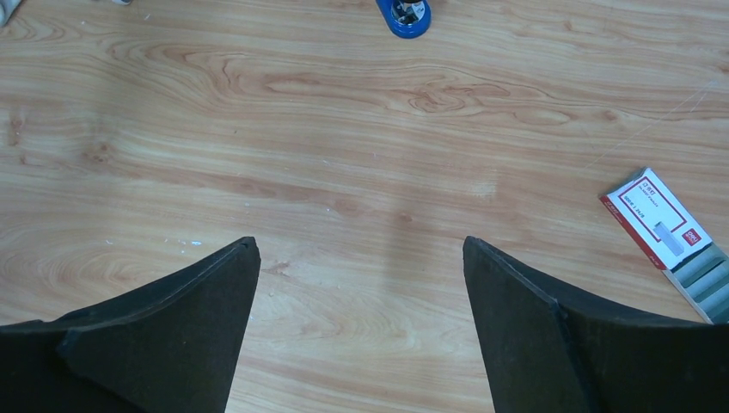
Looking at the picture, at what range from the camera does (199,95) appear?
0.33 meters

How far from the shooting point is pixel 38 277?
12.51 inches

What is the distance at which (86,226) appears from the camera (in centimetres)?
32.0

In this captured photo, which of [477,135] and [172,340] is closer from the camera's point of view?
[172,340]

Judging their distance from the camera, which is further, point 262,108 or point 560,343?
point 262,108

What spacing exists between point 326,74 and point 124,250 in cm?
23.1

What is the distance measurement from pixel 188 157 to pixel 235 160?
0.04 m

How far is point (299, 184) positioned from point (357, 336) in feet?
0.43

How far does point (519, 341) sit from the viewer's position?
0.312ft

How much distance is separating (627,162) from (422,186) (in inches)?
6.40

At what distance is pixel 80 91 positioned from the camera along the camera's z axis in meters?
0.34

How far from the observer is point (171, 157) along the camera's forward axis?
32.2cm

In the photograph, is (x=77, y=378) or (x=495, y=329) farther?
(x=495, y=329)

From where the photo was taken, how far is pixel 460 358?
0.28 m

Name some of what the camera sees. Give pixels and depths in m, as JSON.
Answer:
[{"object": "red-and-white box", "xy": [655, 213], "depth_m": 0.271}]

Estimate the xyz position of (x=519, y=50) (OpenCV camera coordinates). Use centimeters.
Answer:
(13.4, -12.9, 30.8)

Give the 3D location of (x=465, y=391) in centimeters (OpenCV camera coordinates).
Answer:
(7.9, 14.1, 27.6)

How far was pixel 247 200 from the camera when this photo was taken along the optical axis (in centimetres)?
31.1
